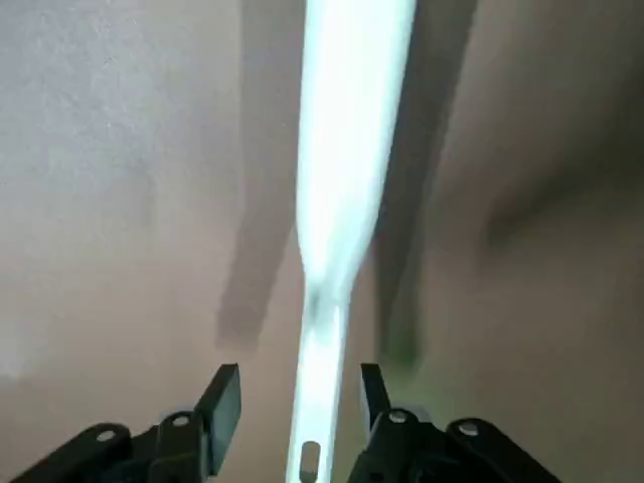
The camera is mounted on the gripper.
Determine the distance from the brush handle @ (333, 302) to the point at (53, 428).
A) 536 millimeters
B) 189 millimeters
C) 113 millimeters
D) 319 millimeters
D
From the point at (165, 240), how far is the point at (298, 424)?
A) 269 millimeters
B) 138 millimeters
B
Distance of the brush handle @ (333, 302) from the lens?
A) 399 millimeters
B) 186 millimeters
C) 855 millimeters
B
